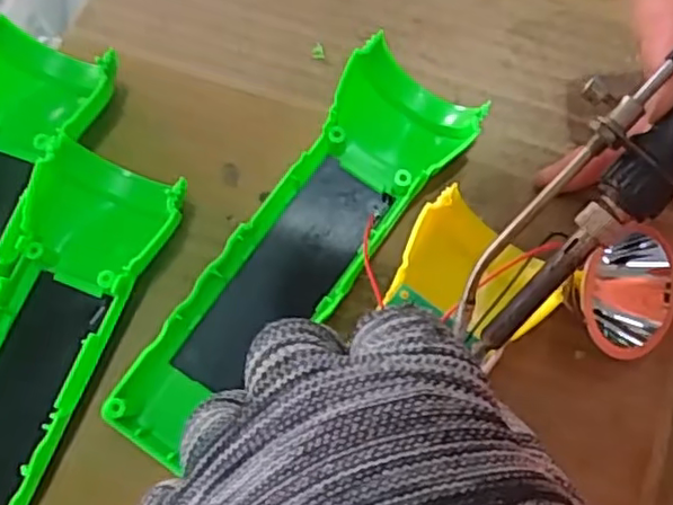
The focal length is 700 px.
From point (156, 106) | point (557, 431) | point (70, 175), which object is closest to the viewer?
point (557, 431)

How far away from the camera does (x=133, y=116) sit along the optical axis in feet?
0.94

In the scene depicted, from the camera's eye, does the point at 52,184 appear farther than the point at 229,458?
Yes

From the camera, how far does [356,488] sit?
4.58 inches

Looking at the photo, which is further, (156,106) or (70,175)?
(156,106)

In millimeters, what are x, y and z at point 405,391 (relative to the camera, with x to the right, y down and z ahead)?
(13, 25, 127)

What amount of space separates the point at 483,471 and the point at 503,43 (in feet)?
0.69

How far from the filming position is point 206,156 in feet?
0.91

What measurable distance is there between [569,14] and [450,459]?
0.23 metres

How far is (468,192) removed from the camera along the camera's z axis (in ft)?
0.87

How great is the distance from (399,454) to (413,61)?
202 millimetres

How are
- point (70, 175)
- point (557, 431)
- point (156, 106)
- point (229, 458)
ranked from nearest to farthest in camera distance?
point (229, 458) < point (557, 431) < point (70, 175) < point (156, 106)

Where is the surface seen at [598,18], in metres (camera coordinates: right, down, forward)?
(0.108, -0.097, 0.285)

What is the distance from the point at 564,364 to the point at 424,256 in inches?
2.45

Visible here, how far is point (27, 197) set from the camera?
249 millimetres

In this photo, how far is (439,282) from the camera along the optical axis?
0.25m

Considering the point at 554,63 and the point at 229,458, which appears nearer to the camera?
the point at 229,458

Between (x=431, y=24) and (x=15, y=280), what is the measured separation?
0.19 meters

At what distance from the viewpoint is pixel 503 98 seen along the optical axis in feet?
0.91

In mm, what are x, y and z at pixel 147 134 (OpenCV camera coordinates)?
(-75, -47, 284)

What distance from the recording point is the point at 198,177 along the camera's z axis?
27.6 centimetres

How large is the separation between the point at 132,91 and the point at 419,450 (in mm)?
220

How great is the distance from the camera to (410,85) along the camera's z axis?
0.873 ft
